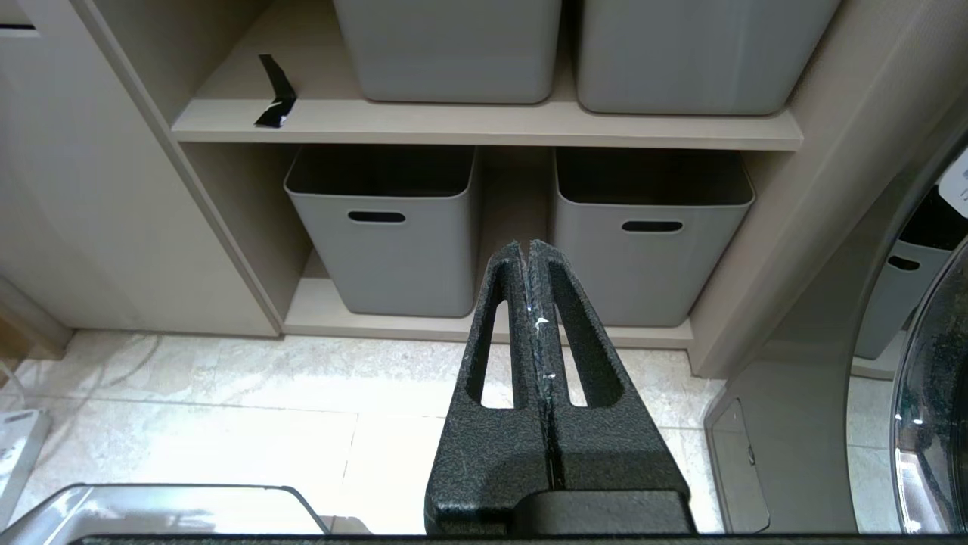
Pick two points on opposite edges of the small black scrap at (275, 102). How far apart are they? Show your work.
Real size ≈ 8.2 cm
Edges: (274, 128), (278, 65)
Size in pixels = sqrt((278 - 274)^2 + (128 - 65)^2) = 63 px
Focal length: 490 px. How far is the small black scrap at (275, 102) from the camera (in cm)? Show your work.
Distance from the camera = focal length * real size / size in pixels = 490 * 8.2 / 63 = 63.8 cm
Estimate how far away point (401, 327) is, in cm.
92.1
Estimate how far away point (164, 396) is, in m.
0.861
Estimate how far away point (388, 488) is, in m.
0.764
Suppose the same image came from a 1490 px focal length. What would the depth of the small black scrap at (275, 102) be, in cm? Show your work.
Distance from the camera = focal length * real size / size in pixels = 1490 * 8.2 / 63 = 193.9 cm
